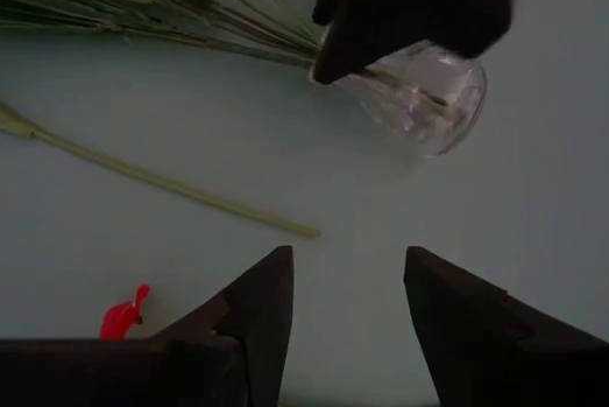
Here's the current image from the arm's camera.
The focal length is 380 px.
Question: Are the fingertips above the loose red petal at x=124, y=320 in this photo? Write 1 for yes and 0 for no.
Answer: 1

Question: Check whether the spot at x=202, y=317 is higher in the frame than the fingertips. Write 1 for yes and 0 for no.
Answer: 0

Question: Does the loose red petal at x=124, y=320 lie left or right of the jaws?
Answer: left

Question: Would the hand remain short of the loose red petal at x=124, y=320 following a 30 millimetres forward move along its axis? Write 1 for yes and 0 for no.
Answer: 1

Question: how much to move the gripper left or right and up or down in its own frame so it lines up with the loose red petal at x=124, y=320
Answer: 113 millimetres to the left and 72 millimetres down

